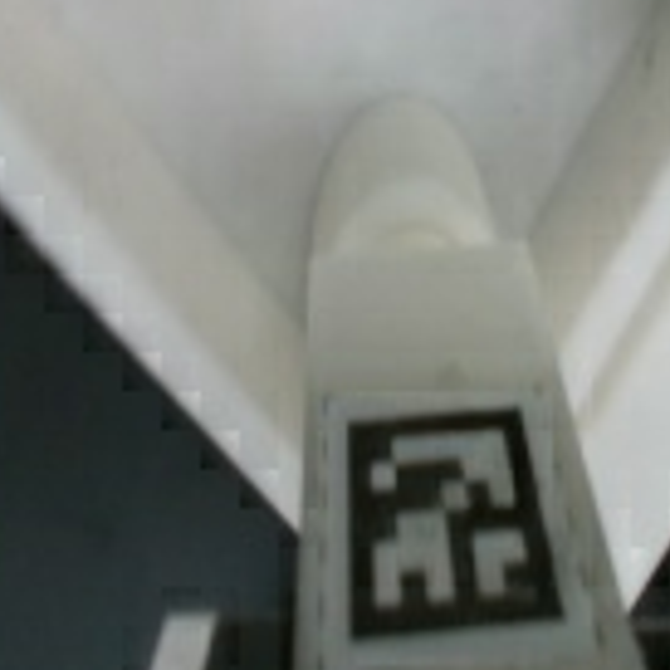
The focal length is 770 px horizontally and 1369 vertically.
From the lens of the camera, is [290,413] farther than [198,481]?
No

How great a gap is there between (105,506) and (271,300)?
41 millimetres

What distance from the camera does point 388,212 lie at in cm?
10.7

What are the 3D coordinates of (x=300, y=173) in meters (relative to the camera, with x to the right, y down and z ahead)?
(-0.006, -0.017, 0.141)

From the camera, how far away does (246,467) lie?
0.410ft

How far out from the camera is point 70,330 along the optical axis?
149 mm

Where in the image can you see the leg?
[447,462]

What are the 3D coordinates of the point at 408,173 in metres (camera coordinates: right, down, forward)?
(0.010, -0.013, 0.110)

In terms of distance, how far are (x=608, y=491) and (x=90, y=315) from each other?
9.5 cm

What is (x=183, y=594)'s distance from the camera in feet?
0.53

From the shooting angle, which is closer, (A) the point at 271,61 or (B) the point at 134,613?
(A) the point at 271,61

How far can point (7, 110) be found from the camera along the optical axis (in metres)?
0.12

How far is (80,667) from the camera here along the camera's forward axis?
0.17 m

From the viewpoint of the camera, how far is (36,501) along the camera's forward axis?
0.16 meters

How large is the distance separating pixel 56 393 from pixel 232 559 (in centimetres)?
3.8

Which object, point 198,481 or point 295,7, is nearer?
point 295,7

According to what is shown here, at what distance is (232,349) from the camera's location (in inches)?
5.06

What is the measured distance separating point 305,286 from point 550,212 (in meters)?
0.05
